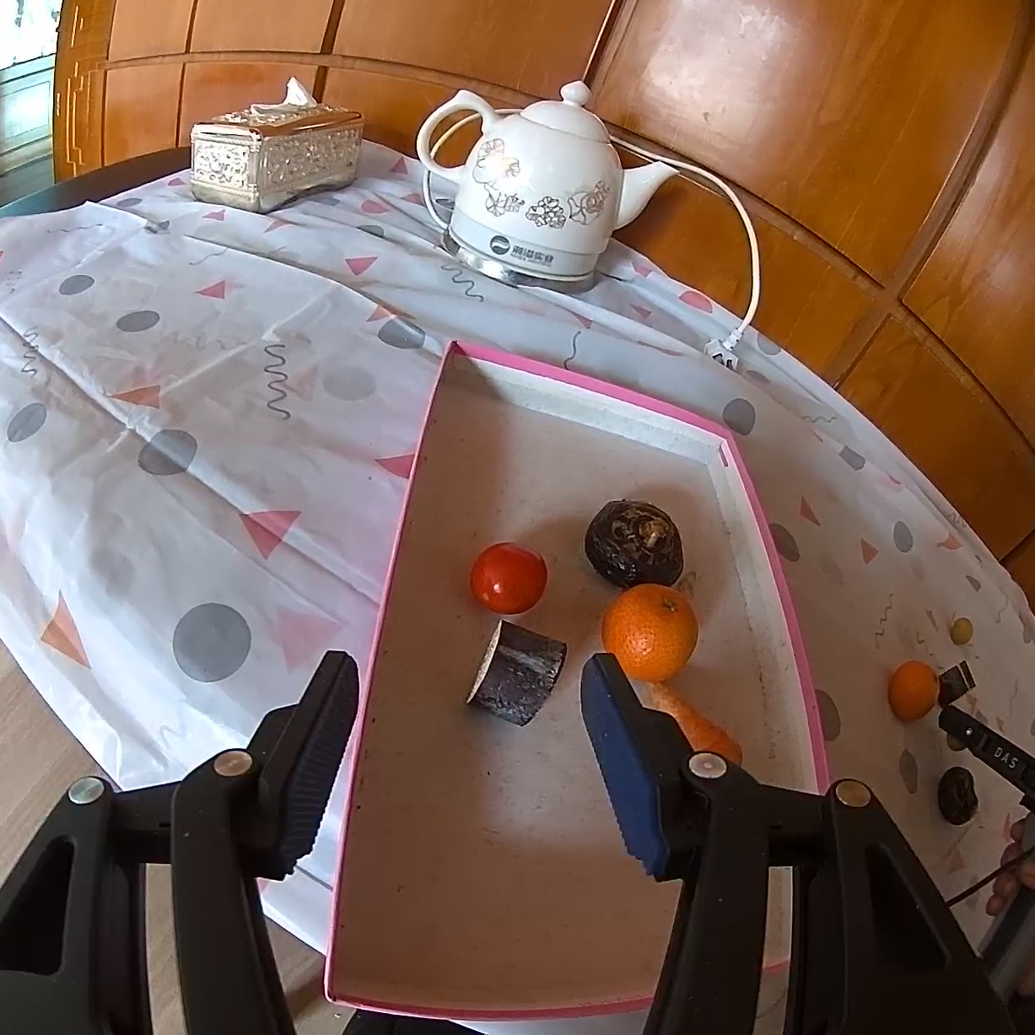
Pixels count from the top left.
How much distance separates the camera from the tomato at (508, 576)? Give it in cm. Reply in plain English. The distance between the lens and the tomato at (508, 576) is 19.3 centimetres.
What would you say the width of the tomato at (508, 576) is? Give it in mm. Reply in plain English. A gripper closing on the tomato at (508, 576) needs an opening of about 30 millimetres.
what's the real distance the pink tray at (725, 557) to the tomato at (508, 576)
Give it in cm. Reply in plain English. In the real scene, the pink tray at (725, 557) and the tomato at (508, 576) are separated by 14.8 centimetres, point to point.
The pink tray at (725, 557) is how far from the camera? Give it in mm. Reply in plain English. The pink tray at (725, 557) is at a depth of 265 millimetres.
